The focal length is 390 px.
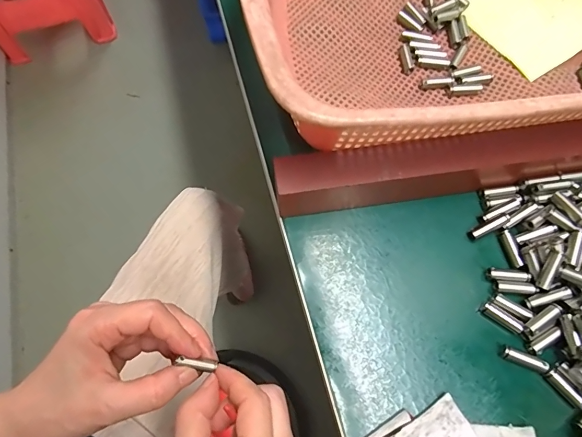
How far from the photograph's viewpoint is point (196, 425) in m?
0.215

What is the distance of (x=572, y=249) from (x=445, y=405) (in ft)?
0.403

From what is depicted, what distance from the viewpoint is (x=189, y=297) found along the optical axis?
0.508 meters

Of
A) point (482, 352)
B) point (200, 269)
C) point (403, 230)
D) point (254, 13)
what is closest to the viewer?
point (254, 13)

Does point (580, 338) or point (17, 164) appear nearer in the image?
point (580, 338)

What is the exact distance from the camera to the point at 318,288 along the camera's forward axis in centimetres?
24.7

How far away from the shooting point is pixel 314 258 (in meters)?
0.255

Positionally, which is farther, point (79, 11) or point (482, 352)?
point (79, 11)

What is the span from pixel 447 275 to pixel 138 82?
130.3 centimetres

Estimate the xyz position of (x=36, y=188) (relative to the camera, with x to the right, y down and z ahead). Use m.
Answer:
(-0.722, -0.085, 1.098)

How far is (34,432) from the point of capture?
20.6cm

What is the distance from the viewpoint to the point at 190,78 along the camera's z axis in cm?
115.4

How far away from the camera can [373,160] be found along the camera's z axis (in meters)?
0.240

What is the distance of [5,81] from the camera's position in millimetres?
1306

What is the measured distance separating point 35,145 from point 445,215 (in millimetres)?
1372

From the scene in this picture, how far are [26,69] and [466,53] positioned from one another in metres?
1.513

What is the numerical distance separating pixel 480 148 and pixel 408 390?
15.4 centimetres

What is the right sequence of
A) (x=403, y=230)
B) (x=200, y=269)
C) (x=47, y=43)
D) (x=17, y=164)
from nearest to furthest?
(x=403, y=230), (x=200, y=269), (x=17, y=164), (x=47, y=43)

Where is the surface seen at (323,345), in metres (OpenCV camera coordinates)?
(0.019, 0.077, 0.234)

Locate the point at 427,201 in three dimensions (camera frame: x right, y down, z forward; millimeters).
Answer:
(96, -12, 271)

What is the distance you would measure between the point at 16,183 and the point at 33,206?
10.8 centimetres

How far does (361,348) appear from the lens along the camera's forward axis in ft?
0.765
